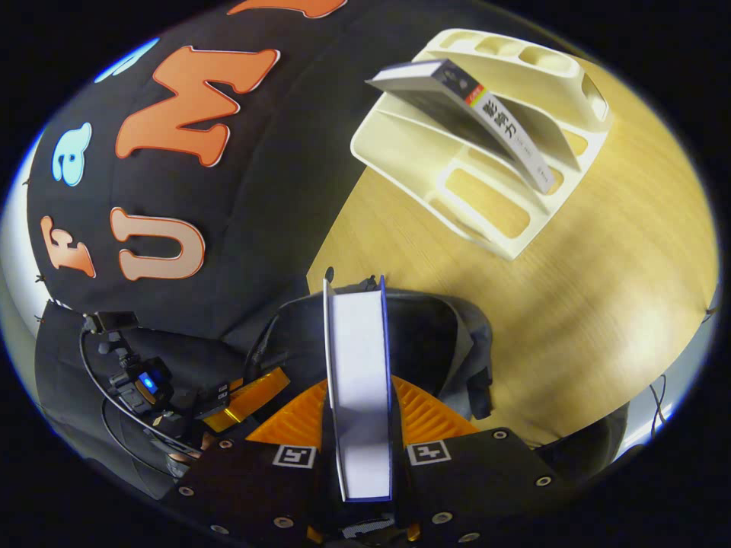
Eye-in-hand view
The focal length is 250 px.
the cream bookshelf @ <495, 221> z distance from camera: 31.6 centimeters
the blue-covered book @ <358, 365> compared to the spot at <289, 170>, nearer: the blue-covered book @ <358, 365>
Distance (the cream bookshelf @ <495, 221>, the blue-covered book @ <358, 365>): 31.4 centimeters
